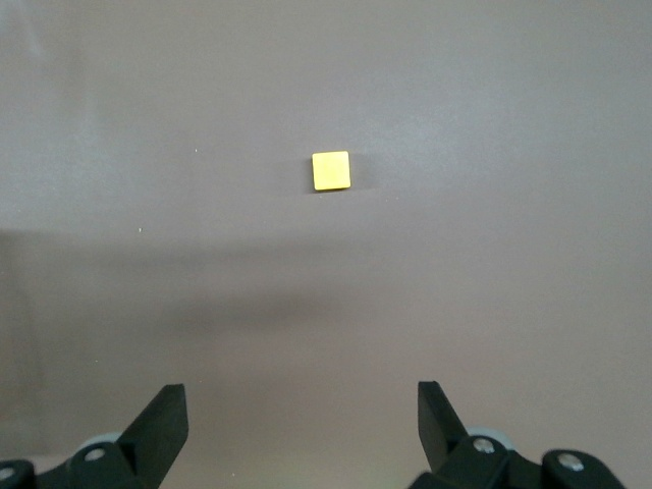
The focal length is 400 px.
- What's the grasp width for the small yellow block?
Options: 26 millimetres | 91 millimetres | 48 millimetres
- 48 millimetres
